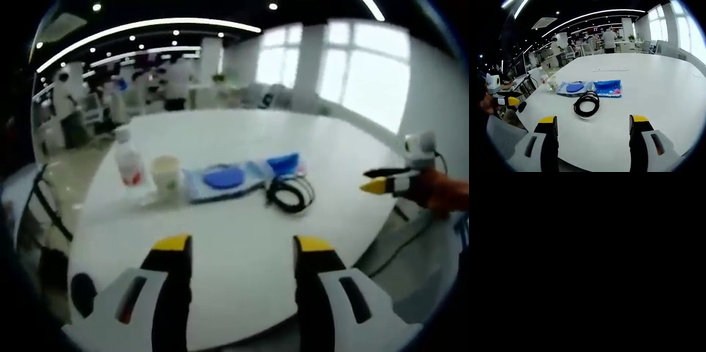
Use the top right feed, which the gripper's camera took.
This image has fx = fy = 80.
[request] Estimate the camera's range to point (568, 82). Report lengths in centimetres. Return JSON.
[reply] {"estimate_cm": 49.1}
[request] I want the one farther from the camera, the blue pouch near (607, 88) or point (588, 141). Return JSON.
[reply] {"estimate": "blue pouch near (607, 88)"}
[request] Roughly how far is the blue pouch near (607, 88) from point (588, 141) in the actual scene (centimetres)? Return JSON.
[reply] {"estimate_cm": 24.6}
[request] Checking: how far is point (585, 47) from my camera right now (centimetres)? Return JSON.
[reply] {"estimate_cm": 237.6}
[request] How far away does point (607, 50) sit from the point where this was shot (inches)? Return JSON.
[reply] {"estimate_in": 101.6}
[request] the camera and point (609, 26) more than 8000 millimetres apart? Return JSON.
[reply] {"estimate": false}
